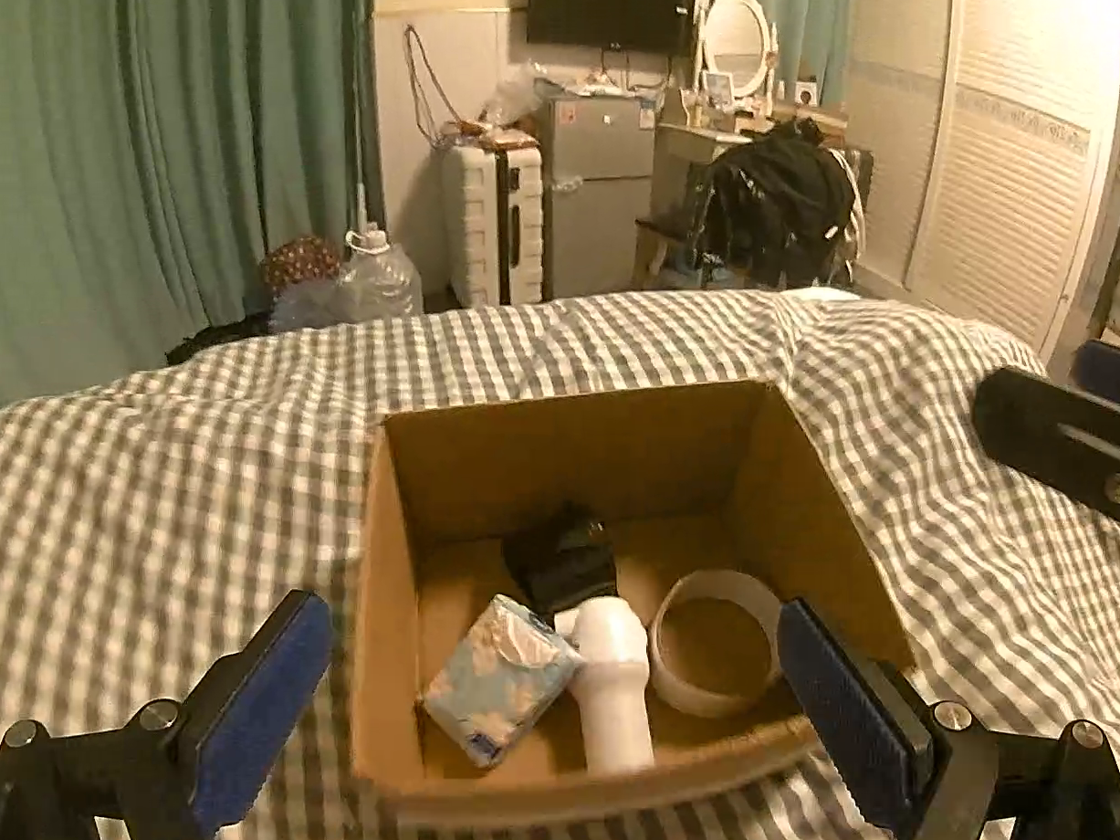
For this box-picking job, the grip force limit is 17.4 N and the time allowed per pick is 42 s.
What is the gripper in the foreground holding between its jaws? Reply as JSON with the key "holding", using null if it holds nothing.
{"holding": null}
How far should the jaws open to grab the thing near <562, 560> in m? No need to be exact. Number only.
0.06
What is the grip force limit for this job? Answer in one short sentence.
The grip force limit is 17.4 N.
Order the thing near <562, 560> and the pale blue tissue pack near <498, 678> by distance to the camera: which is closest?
pale blue tissue pack
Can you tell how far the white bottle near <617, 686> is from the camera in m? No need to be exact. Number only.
0.25
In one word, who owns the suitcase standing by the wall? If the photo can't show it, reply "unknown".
Unknown
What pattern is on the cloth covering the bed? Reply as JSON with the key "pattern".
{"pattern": "checked"}
